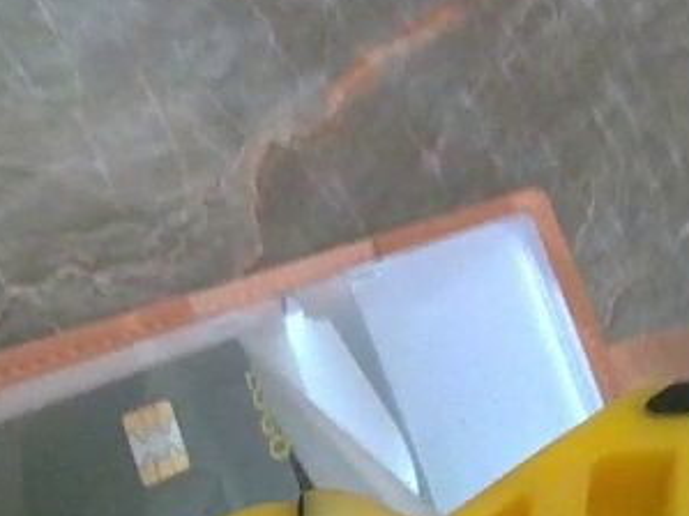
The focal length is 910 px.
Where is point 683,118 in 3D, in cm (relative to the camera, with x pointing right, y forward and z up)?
(10.0, 27.1, 4.2)

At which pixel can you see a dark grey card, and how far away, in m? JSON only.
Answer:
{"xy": [97, 482], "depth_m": 0.137}

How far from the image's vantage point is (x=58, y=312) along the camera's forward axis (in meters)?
0.138

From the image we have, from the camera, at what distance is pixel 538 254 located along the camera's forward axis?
21.0 centimetres

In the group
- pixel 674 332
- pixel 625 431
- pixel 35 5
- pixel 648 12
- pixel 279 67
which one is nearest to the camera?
pixel 625 431

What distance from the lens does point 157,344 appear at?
0.482 ft

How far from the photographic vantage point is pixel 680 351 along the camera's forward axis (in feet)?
0.798

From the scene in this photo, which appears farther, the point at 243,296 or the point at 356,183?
the point at 356,183

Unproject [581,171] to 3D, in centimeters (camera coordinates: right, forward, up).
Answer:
(6.0, 23.3, 2.2)

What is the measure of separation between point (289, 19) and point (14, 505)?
10.4cm

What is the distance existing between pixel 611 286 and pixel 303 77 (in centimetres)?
10.1

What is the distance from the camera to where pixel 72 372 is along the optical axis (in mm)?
137

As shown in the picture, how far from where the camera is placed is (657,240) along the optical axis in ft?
0.813

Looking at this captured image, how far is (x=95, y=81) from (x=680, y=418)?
0.103 m

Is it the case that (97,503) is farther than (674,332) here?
No

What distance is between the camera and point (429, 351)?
182 mm

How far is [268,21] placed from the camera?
17.6cm

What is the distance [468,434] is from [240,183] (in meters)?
0.069
